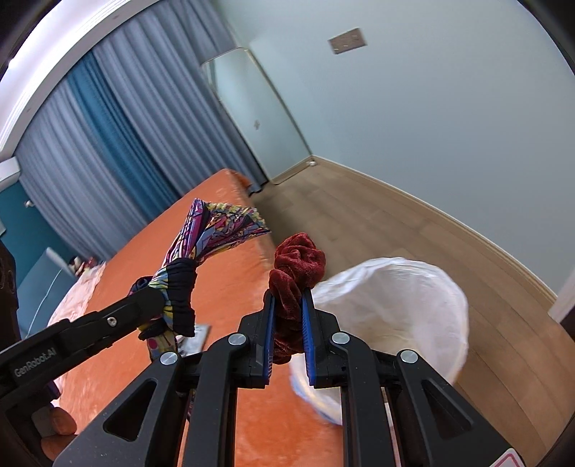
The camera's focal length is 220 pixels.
Between the spot at pixel x=333, y=203 and the spot at pixel x=247, y=125, the object deeper in the scene is the spot at pixel x=247, y=125.
From the viewpoint of this photo, the spot at pixel x=122, y=192 is 1.69 metres away.
Taking depth into account, the spot at pixel x=247, y=125 and the spot at pixel x=286, y=163 are 0.55 metres apart.
The camera sees the spot at pixel x=277, y=207 at a depth of 1.79 metres.
